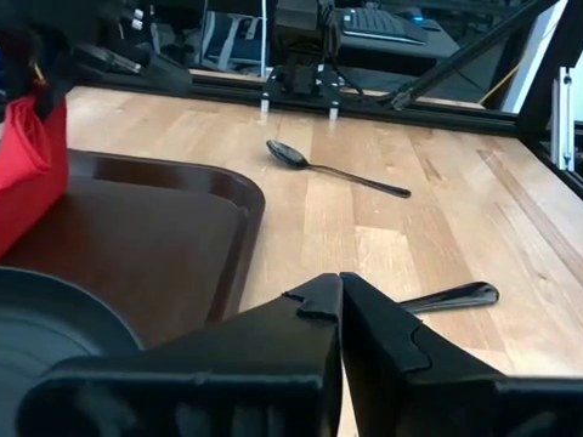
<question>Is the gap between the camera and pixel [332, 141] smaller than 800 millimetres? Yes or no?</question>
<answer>yes</answer>
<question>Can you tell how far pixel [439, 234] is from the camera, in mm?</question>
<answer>Around 377 millimetres.</answer>
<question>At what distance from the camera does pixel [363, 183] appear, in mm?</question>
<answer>449 millimetres from the camera.</answer>
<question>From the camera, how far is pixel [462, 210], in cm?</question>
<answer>I'd estimate 41.9 centimetres.</answer>
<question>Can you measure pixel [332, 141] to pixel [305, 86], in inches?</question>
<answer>Somewhere around 5.0 inches.</answer>
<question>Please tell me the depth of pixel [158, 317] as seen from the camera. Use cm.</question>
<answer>Looks like 25.5 centimetres.</answer>
